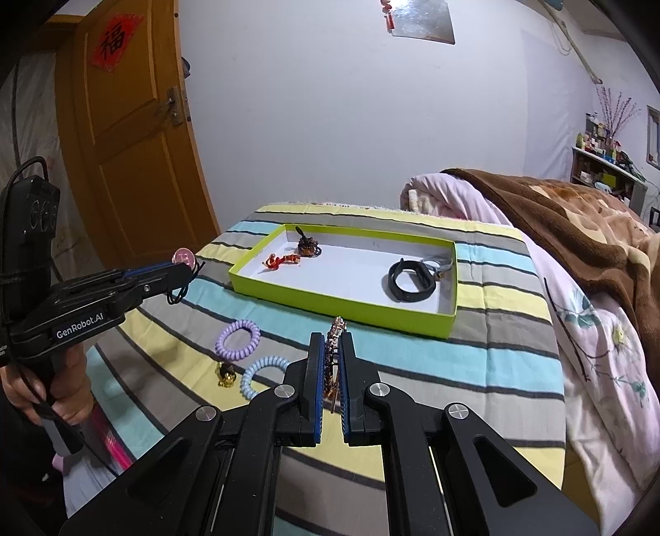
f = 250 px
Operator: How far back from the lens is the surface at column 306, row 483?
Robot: 142 millimeters
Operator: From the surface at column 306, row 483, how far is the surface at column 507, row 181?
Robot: 830 millimeters
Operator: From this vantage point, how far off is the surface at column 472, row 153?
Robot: 1259 millimeters
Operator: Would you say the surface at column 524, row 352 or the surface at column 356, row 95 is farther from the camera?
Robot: the surface at column 356, row 95
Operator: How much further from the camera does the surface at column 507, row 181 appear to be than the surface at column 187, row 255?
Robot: 396 millimeters
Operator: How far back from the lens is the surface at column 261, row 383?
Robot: 222 millimeters
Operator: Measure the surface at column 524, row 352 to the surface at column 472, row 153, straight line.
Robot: 1525 millimeters
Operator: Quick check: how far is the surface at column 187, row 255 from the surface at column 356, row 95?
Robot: 1310 millimeters
